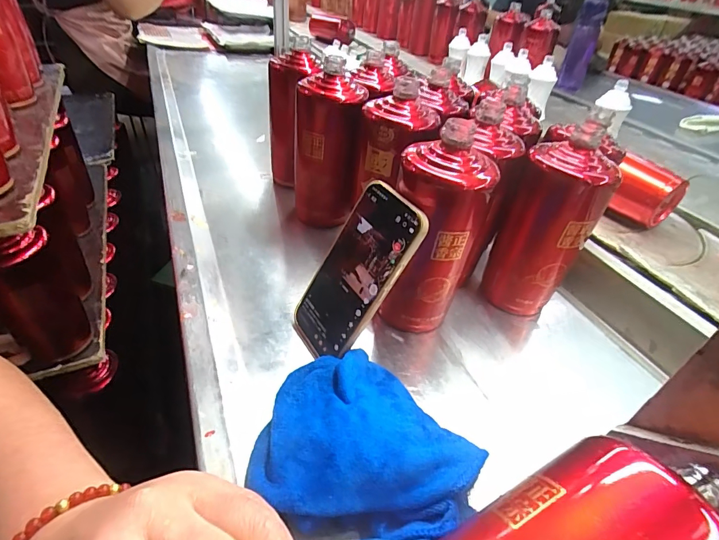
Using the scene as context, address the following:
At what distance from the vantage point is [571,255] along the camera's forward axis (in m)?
0.394

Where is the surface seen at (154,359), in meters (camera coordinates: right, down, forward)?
(-0.450, 0.197, 0.881)

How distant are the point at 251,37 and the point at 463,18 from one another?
66.6cm

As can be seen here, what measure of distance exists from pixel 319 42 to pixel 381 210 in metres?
1.227

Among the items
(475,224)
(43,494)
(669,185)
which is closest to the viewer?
(43,494)

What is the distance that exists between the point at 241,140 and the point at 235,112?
5.66 inches

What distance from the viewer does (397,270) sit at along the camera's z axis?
32.2cm

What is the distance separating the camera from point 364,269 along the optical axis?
1.133ft

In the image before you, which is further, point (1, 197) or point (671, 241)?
point (671, 241)

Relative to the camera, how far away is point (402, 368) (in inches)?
14.79

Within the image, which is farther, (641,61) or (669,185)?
(641,61)

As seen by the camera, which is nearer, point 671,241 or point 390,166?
point 390,166

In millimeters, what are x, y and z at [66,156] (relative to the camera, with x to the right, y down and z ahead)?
(-474, -184, 651)

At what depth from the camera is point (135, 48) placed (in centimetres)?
121.6

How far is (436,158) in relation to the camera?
32.7cm

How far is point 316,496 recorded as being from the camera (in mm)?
251

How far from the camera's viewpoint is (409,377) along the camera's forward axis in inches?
14.50

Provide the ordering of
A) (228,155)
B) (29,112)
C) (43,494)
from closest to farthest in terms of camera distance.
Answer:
1. (43,494)
2. (29,112)
3. (228,155)

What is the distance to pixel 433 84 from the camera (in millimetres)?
465

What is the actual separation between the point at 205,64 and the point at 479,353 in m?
1.045

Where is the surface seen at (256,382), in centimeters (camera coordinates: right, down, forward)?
(-8.8, 9.7, 34.4)

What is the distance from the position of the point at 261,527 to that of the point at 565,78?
131.7cm

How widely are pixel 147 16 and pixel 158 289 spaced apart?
774 mm
